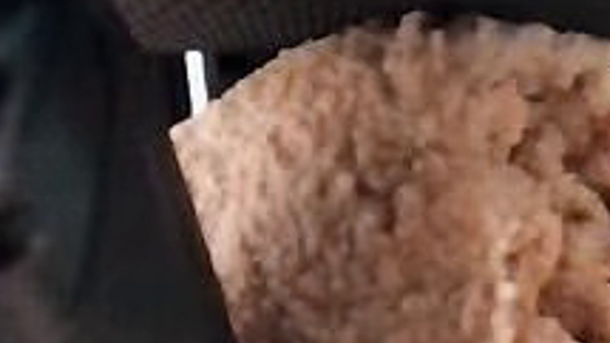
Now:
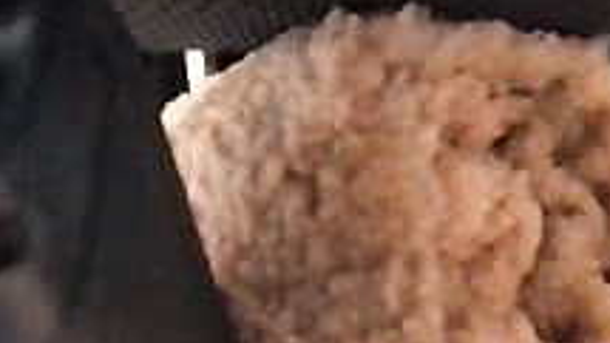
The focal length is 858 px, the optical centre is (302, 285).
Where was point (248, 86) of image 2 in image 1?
moved
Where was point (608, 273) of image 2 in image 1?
moved
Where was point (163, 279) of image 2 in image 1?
on the gripper
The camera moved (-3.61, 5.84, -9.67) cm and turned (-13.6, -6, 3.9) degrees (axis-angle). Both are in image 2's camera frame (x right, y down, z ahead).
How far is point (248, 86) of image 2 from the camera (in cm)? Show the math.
Match in image 1: it moved, so can't triangulate
Estimated depth ≈ 8.0 cm
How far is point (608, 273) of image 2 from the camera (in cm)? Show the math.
Match in image 1: it moved, so can't triangulate
Estimated depth ≈ 8.3 cm
